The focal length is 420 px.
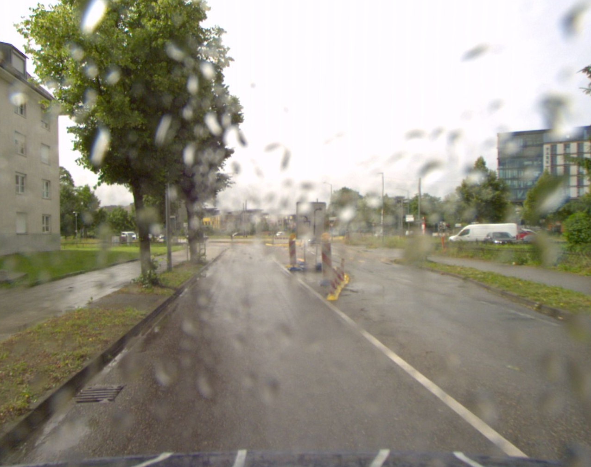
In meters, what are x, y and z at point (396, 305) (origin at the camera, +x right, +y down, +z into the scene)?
(2.16, 1.62, 9.83)

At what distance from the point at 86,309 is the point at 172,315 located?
1776 millimetres

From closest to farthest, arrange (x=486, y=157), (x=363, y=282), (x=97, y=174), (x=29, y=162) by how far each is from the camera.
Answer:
1. (x=97, y=174)
2. (x=363, y=282)
3. (x=29, y=162)
4. (x=486, y=157)

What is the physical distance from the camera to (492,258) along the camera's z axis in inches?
835

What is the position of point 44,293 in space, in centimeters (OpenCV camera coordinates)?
(-680, 161, 1053)

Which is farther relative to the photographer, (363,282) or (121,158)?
(363,282)

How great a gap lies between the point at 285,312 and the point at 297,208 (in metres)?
9.50

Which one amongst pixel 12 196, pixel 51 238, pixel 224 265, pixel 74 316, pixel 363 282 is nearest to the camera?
pixel 74 316

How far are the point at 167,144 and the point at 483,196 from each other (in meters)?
76.4

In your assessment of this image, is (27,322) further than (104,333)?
Yes

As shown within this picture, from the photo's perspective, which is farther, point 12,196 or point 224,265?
point 12,196

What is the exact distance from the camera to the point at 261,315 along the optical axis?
8.55 meters

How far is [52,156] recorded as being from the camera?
31.2m

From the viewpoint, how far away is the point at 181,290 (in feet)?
39.4

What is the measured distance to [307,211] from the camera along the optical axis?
18.1m

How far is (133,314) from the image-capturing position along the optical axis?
26.8 ft

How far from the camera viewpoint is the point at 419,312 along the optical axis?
9171 millimetres

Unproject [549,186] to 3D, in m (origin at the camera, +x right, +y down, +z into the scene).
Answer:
(42.82, -8.04, 79.67)

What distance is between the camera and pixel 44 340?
577 centimetres

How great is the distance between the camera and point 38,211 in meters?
28.7

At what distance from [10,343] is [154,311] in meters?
3.10

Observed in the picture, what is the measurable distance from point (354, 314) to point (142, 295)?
17.2 ft

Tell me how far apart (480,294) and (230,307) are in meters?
6.92
